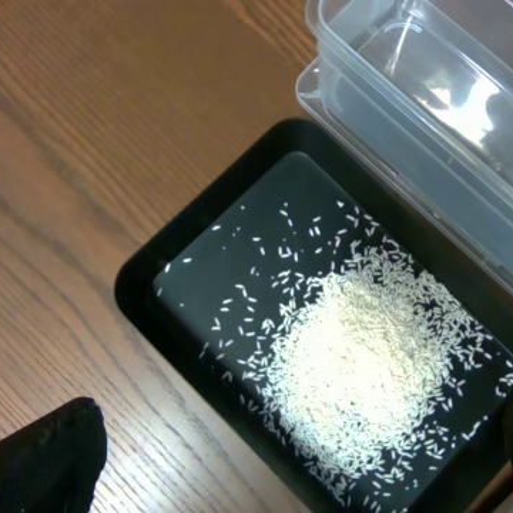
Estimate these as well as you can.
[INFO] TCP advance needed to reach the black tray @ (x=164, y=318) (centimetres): 21.1
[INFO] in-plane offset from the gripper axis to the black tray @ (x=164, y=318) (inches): left: 4.0, then down: 4.6
